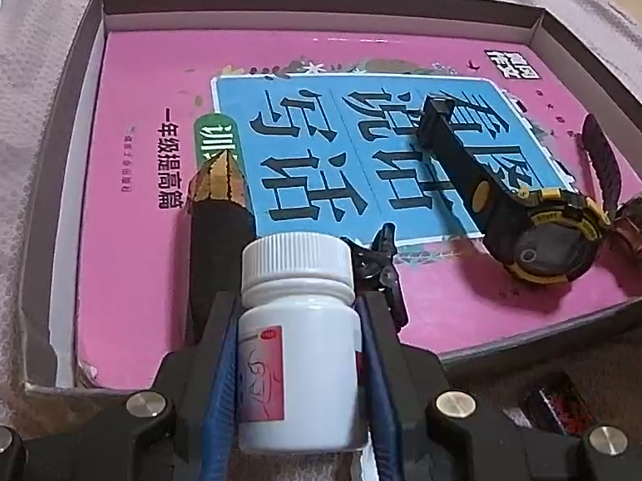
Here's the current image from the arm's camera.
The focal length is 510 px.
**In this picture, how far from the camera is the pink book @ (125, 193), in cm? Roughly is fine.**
About 19 cm from the camera.

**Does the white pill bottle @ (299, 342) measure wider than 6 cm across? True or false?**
False

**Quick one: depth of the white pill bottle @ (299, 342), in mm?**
It's 96 mm away.

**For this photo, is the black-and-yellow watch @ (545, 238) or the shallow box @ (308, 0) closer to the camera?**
Going with the black-and-yellow watch.

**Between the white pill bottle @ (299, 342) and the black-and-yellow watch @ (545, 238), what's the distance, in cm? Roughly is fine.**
About 12 cm.

